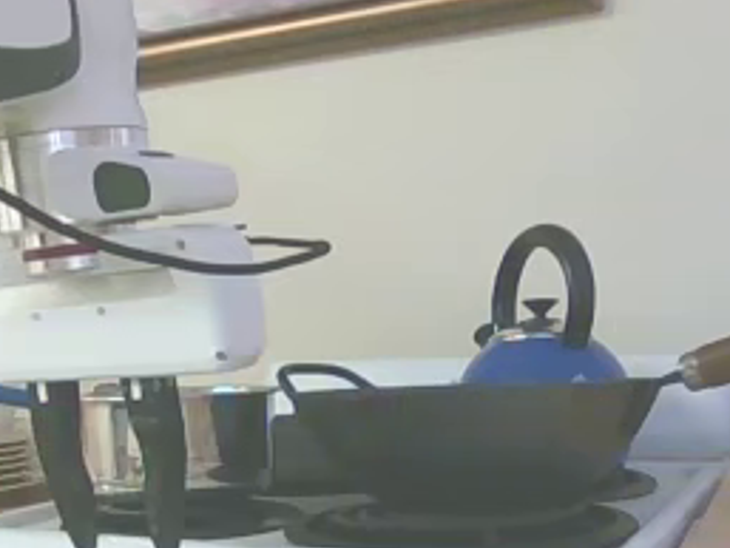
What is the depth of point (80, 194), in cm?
54.5
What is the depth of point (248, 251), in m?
0.560
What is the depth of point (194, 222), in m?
0.539
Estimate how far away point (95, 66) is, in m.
0.551
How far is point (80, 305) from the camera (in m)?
0.583
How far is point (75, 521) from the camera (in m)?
0.627
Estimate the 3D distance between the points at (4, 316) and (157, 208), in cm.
13.2
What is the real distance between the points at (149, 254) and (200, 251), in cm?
3.3
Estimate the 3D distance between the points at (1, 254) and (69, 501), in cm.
13.9
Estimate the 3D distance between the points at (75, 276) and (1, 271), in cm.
5.0
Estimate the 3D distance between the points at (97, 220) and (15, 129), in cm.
6.2
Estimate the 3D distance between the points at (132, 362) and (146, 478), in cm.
6.3
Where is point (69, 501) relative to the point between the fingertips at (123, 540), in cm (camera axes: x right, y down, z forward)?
-3.0, -2.2, 0.1
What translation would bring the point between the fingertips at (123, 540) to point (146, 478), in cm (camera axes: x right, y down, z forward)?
1.6, -3.6, -3.2
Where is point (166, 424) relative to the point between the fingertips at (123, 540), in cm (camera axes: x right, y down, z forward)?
2.7, -6.4, -3.8
